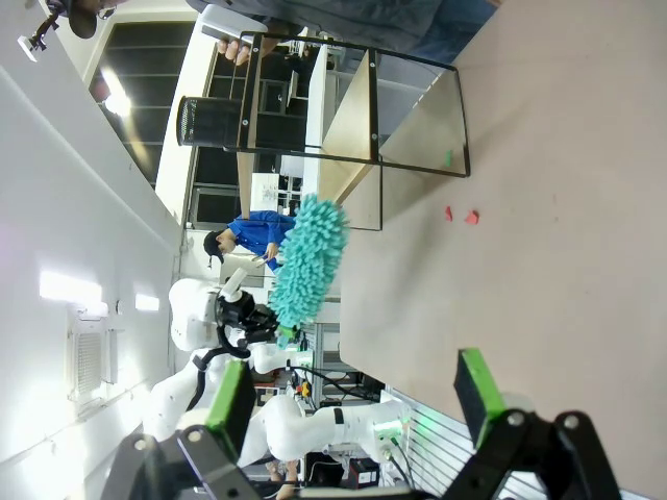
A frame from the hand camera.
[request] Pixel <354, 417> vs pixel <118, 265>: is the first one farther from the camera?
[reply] no
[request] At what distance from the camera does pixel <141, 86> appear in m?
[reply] 4.795
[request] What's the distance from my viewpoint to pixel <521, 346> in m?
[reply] 0.398
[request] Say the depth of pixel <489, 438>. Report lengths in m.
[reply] 0.087
